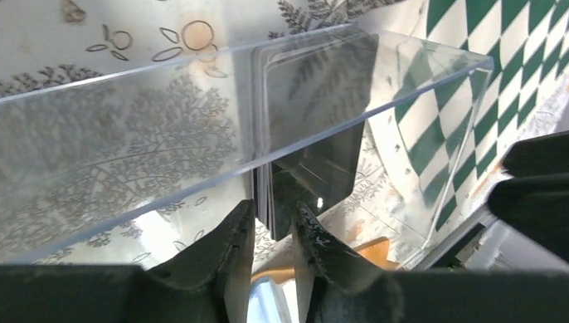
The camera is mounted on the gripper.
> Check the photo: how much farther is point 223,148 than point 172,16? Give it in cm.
roughly 3.7 centimetres
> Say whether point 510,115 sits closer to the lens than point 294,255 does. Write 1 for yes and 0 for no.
0
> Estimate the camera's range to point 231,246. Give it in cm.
roughly 9.3 centimetres
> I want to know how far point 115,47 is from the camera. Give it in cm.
roughly 10.2 centimetres
